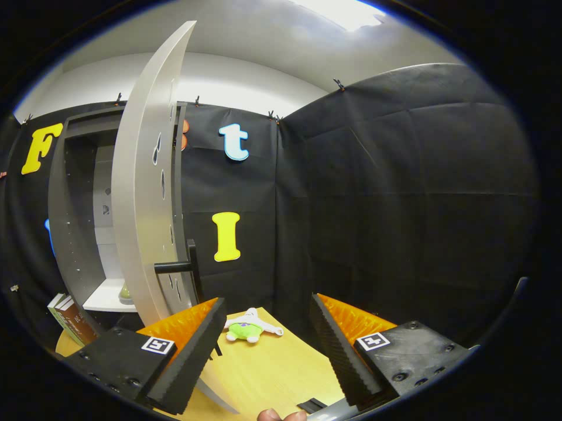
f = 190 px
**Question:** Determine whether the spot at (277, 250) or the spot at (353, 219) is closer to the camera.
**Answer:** spot at (353, 219)

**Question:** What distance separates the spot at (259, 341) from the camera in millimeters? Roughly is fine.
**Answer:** 587

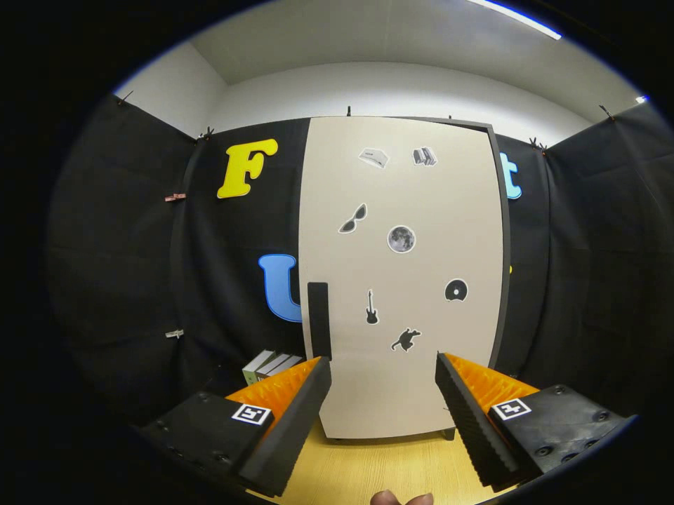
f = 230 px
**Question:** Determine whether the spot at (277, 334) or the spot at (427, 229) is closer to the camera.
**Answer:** spot at (427, 229)

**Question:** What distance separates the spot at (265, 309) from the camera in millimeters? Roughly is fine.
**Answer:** 881

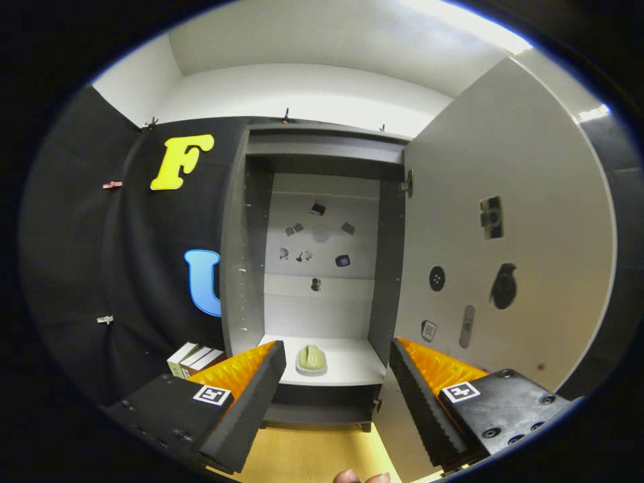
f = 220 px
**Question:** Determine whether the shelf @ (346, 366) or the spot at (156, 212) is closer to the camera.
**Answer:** shelf @ (346, 366)

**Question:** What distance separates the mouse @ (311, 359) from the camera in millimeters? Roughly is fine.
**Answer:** 460

